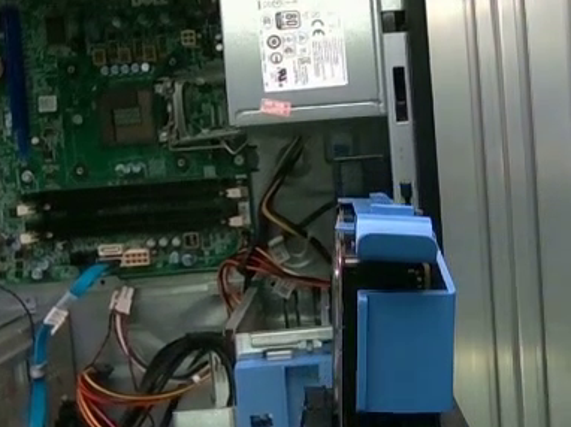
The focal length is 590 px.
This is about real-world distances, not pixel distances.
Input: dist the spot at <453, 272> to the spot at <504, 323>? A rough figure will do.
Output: The distance is about 6 cm.
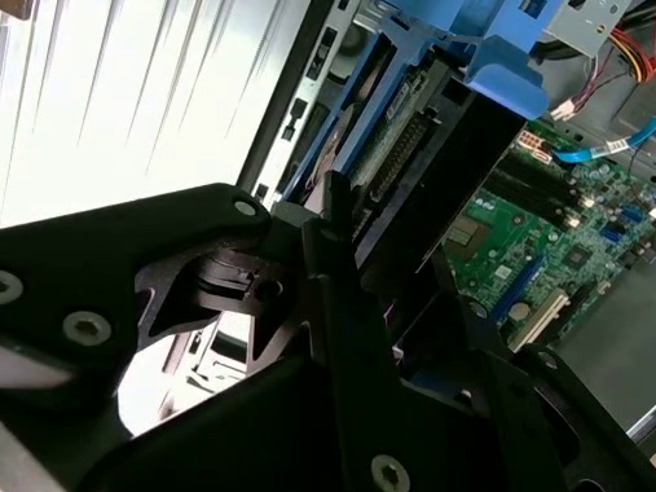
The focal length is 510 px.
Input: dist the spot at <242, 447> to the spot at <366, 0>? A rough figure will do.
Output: The distance is about 24 cm.
